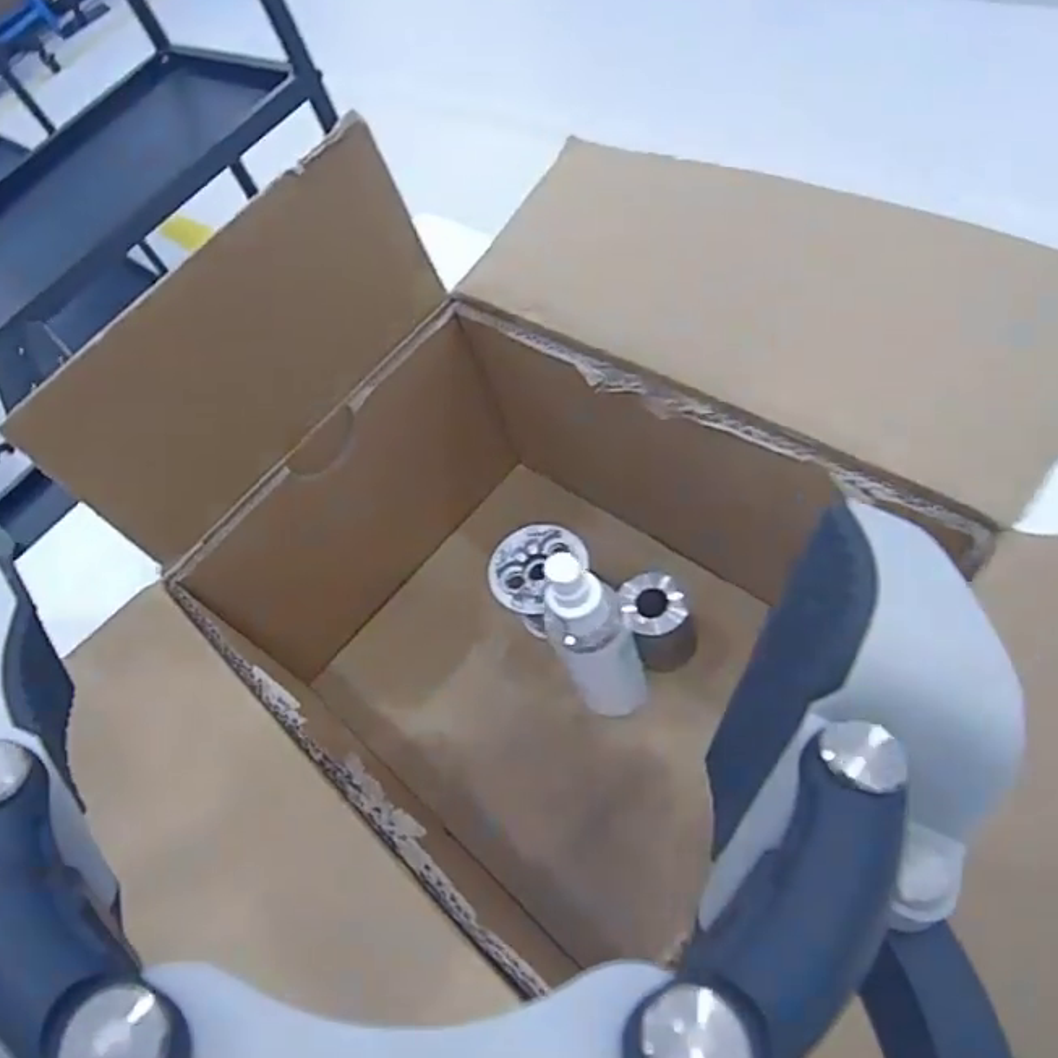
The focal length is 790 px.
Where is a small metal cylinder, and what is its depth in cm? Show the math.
Pixel: (656, 611)
Edge pixels: (640, 574), (680, 666)
Apparent size = √((680 - 640)² + (666 - 574)²) = 100 px
Actual size ≈ 5.7 cm
Depth = focal length × actual size / apparent size = 790 × 5.7 / 100 = 45.0 cm
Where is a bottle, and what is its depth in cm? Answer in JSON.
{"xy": [585, 629], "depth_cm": 37.3}
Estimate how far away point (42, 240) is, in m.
0.853
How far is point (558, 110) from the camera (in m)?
2.025
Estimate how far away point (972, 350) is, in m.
0.307
